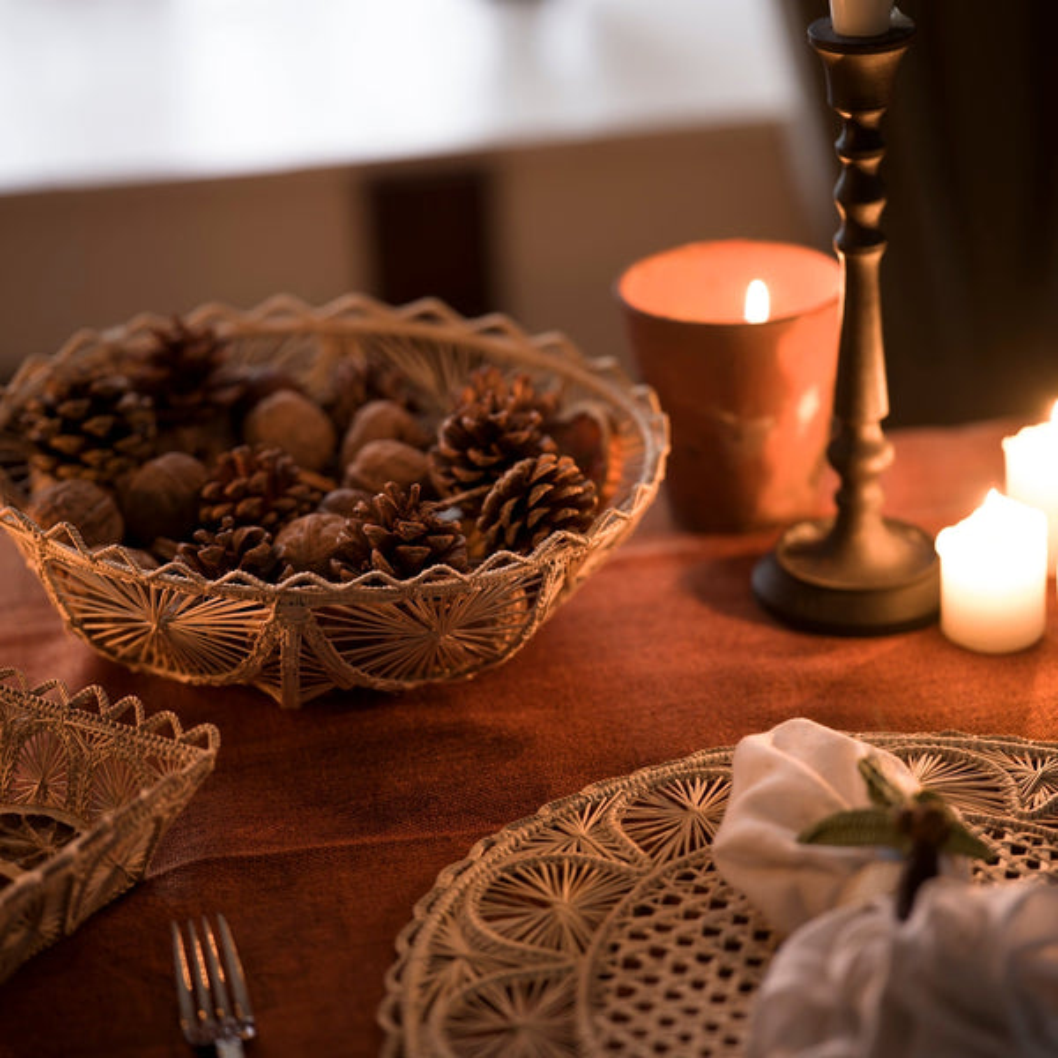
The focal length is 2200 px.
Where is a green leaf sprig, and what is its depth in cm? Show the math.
Position in the image: (901, 831)
Edge pixels: (819, 820), (995, 861)
Apparent size = sqrt((995 - 819)**2 + (861 - 820)**2) = 181 px
Physical size ~ 5.7 cm
Depth = focal length * physical size / apparent size = 2200 * 5.7 / 181 = 69.3 cm
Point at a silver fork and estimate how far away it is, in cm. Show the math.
Position in the image: (212, 988)
Edge pixels: (189, 919), (228, 1057)
Apparent size = sqrt((228 - 189)**2 + (1057 - 919)**2) = 143 px
Physical size ~ 4.8 cm
Depth = focal length * physical size / apparent size = 2200 * 4.8 / 143 = 73.8 cm
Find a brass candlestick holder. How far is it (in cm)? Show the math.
Position in the image: (859, 535)
Edge pixels: (854, 630), (864, 37)
Apparent size = sqrt((864 - 854)**2 + (630 - 37)**2) = 593 px
Physical size ~ 25.3 cm
Depth = focal length * physical size / apparent size = 2200 * 25.3 / 593 = 93.9 cm
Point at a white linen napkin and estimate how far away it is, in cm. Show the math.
Position in the image: (790, 806)
Edge pixels: (789, 931), (810, 720)
Apparent size = sqrt((810 - 789)**2 + (931 - 720)**2) = 212 px
Physical size ~ 7.2 cm
Depth = focal length * physical size / apparent size = 2200 * 7.2 / 212 = 74.7 cm
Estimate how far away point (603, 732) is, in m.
0.88
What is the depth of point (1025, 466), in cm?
96.0
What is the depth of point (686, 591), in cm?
98.7
